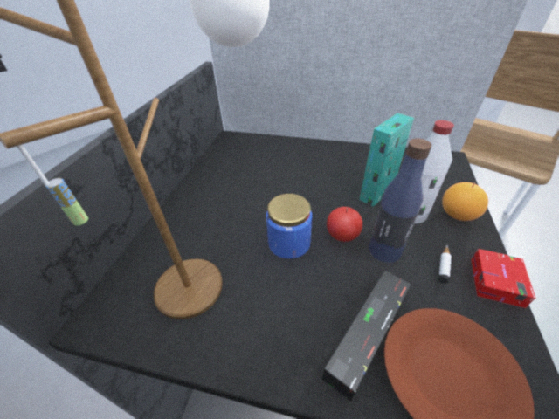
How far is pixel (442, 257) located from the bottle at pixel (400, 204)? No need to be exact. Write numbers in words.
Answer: Seventeen centimetres
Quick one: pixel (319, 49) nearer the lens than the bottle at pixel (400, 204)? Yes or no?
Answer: No
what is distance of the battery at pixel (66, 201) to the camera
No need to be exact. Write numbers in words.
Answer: Twenty-eight centimetres
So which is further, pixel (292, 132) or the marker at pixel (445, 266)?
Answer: Pixel (292, 132)
